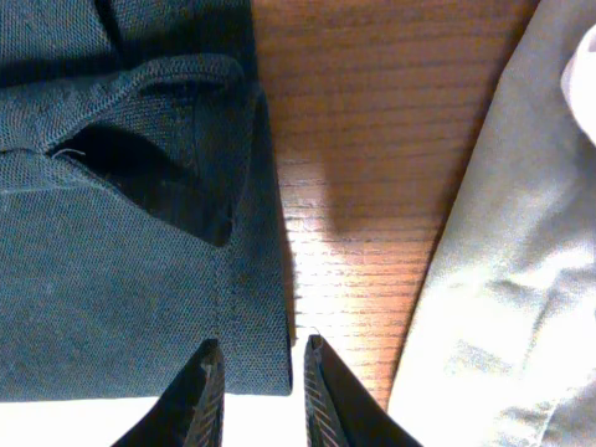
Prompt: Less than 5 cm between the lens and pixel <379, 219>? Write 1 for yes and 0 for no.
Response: 0

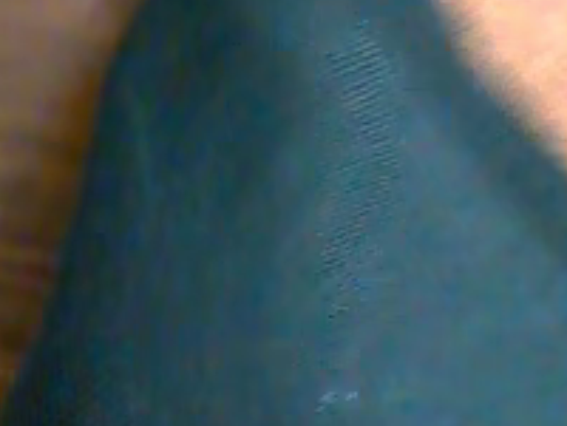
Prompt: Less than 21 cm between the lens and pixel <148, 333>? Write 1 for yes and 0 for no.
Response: 1

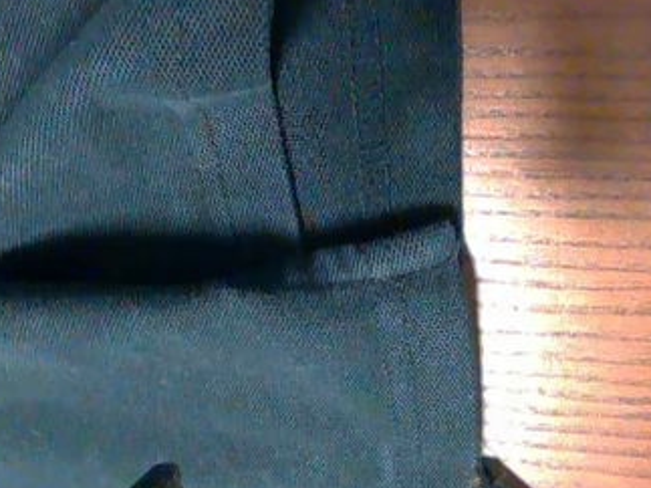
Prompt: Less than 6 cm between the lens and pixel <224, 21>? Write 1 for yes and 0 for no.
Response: 0

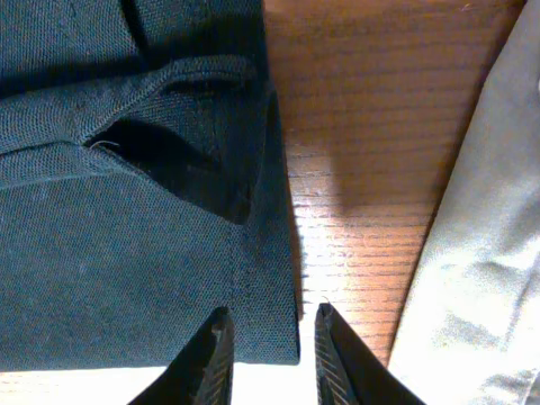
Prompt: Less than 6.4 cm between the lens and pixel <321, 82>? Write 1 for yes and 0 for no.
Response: 0

